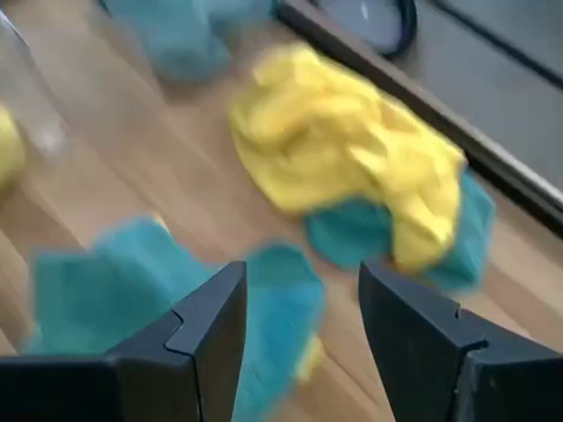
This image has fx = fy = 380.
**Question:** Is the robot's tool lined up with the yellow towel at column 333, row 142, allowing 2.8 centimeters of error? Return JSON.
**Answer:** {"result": false}

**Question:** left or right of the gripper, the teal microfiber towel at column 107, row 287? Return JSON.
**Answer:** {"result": "left"}

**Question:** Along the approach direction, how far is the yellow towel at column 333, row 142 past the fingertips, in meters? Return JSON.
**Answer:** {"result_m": 0.244}

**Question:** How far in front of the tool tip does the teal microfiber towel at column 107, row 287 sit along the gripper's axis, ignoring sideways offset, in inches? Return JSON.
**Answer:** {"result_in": 5.4}

